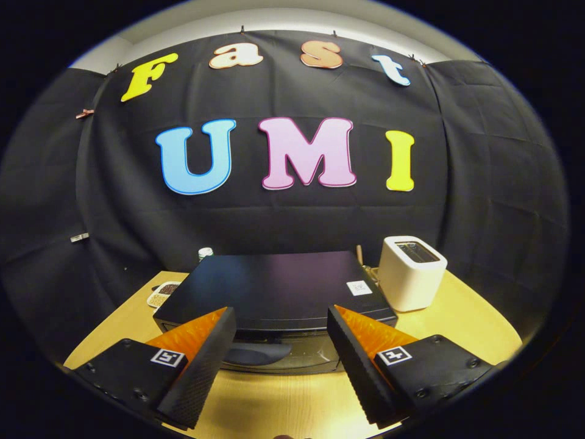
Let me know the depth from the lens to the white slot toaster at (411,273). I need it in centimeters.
About 39.5cm
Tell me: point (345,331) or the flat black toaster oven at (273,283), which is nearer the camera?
Point (345,331)
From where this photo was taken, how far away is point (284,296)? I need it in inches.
About 10.5in
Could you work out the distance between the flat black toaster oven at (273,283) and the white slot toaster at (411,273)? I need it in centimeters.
About 32.8cm
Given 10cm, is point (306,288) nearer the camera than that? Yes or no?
No
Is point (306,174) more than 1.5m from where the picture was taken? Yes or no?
No
